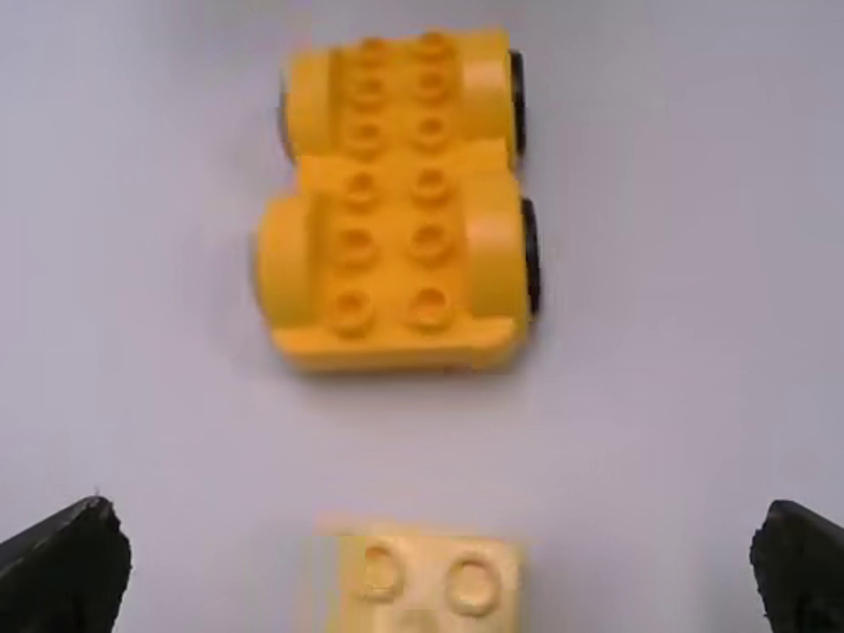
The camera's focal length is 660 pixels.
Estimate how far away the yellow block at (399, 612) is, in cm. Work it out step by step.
Real size ≈ 3.1 cm
Endpoints: (331, 609), (520, 619)
Apparent size = √((520 - 331)² + (619 - 609)²) = 189 px
Depth = focal length × real size / apparent size = 660 × 3.1 / 189 = 10.8 cm
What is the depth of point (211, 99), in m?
0.206
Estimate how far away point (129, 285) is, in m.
0.172
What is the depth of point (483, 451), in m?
0.138
